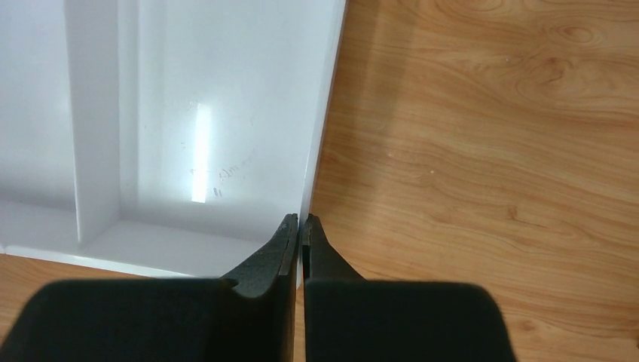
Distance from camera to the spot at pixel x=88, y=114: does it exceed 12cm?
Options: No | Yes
Yes
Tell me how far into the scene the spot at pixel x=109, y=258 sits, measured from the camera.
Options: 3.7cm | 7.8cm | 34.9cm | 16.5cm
16.5cm
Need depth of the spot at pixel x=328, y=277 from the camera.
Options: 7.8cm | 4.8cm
7.8cm
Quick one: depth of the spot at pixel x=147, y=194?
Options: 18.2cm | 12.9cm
18.2cm
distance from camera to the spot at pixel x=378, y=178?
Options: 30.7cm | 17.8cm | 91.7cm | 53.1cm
17.8cm
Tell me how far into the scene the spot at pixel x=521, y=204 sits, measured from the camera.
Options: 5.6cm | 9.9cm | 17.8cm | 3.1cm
17.8cm
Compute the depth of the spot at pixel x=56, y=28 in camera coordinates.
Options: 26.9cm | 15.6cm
15.6cm
